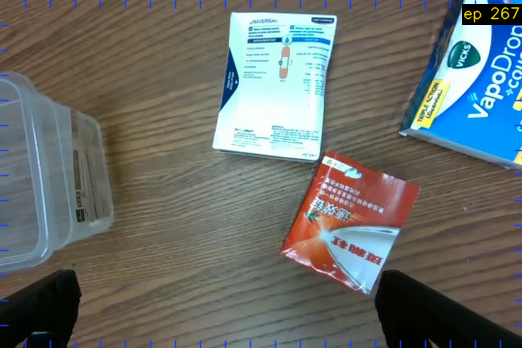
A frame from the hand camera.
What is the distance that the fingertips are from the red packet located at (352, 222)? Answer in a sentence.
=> The gap between the jaw tips and the red packet located at (352, 222) is about 16cm.
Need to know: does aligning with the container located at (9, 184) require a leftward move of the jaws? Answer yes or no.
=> yes
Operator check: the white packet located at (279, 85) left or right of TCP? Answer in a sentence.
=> In this image, the white packet located at (279, 85) sits on the gripper's right.
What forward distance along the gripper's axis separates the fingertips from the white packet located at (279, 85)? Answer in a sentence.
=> Along the gripper's pointing direction, the white packet located at (279, 85) lies ahead of the fingertips by 17cm.
